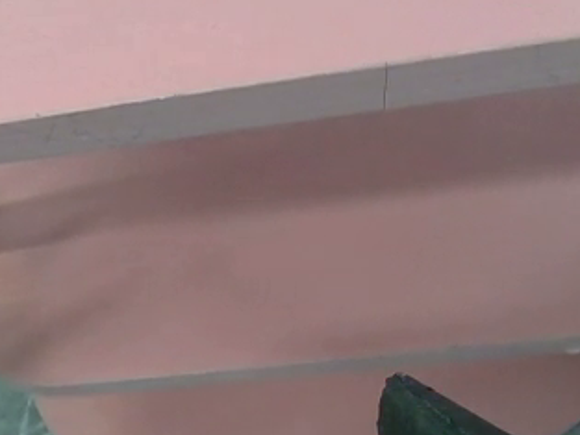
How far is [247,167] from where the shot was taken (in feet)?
1.222

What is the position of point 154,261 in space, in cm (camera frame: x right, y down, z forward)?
(-6.5, 2.1, 34.4)

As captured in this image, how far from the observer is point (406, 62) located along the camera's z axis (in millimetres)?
176

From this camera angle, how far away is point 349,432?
18.21 inches

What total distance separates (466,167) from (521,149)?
0.092ft

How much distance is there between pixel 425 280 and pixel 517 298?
39 millimetres

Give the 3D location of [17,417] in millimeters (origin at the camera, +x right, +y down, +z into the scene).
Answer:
(-200, 147, 505)

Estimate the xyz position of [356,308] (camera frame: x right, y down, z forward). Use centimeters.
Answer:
(2.9, 4.0, 32.6)

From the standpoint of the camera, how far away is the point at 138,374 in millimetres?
313

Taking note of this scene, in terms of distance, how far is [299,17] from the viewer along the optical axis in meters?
0.185

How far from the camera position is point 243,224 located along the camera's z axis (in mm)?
353

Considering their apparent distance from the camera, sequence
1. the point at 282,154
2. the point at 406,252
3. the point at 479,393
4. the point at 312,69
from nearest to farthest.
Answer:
the point at 312,69, the point at 406,252, the point at 282,154, the point at 479,393

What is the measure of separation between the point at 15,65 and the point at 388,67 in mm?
93

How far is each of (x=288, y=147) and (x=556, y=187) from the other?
0.127m

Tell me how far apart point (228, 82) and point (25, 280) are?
21.2 centimetres

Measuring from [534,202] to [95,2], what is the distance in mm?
231

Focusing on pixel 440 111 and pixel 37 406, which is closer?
pixel 440 111

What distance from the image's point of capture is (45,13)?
0.637ft

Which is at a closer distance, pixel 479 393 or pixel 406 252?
pixel 406 252

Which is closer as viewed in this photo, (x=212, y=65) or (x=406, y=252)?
(x=212, y=65)

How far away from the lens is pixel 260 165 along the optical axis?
37.3 centimetres

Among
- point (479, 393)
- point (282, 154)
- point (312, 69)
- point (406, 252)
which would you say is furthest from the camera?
point (479, 393)

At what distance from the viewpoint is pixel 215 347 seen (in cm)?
31.8
